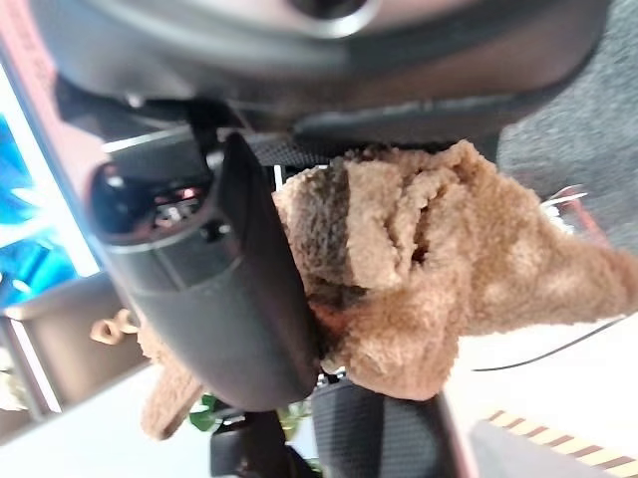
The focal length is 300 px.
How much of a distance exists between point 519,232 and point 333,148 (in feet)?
0.203

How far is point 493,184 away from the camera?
85 mm

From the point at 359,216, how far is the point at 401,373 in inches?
1.68

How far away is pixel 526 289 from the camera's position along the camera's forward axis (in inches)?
3.56

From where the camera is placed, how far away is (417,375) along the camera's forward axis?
0.080 meters

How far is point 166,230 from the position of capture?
0.180 feet

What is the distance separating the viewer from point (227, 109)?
56 millimetres

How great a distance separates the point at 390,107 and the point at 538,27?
2.3cm

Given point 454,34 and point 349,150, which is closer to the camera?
point 454,34

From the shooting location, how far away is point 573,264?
9.1 cm

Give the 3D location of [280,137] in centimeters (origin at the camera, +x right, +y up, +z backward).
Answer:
(-0.8, 2.5, -6.7)

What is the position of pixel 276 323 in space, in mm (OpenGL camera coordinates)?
(-10, -18, -73)

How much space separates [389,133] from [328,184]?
0.072 feet

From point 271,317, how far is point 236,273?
0.016 meters

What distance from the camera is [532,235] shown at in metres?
0.089

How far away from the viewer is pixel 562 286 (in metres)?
0.091

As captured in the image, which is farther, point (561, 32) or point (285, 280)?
point (285, 280)

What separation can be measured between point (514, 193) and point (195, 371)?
102 mm

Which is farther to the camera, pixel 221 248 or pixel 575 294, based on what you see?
pixel 575 294

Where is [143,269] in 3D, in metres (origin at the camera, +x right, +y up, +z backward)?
(-0.034, -0.004, -0.058)

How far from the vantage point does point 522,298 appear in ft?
0.299
